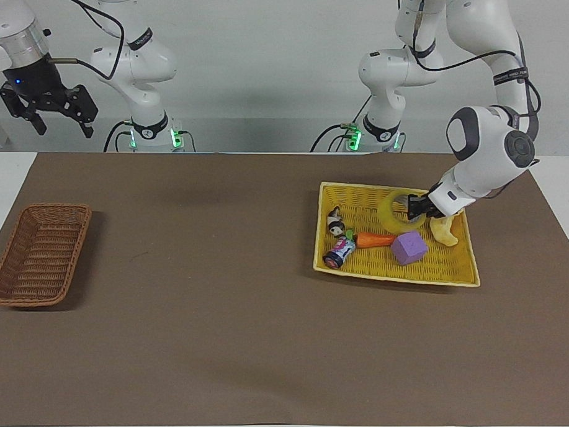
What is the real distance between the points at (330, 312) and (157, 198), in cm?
59.5
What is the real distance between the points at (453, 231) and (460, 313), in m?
0.217
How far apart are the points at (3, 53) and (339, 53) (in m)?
1.399
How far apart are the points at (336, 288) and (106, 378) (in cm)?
57.3
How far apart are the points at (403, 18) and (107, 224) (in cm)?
98.1
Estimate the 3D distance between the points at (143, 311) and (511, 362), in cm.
85.9
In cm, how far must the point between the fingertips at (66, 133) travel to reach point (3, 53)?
19.8
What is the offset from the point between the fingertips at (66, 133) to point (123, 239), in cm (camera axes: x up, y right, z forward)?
-21.4, -1.1, 33.0
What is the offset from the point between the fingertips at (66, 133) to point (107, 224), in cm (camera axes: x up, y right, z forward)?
-17.2, -6.5, 35.9
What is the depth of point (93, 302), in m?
0.933
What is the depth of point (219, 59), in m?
1.659
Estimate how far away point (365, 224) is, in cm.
107.3
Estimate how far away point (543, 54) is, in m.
1.665
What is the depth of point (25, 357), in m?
0.854
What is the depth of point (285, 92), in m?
1.792
